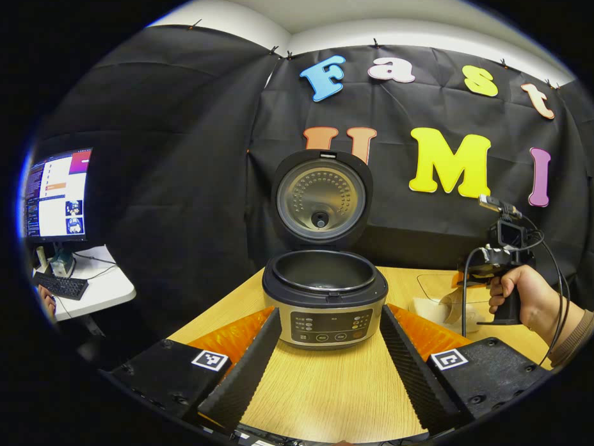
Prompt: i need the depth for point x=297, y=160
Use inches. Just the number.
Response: 14.8

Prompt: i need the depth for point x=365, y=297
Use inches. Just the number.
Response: 10.0

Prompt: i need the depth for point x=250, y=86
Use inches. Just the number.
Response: 32.7

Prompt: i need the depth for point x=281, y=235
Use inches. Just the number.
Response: 17.9

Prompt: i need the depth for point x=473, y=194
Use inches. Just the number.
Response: 20.4

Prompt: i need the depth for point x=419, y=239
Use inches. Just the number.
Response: 25.8

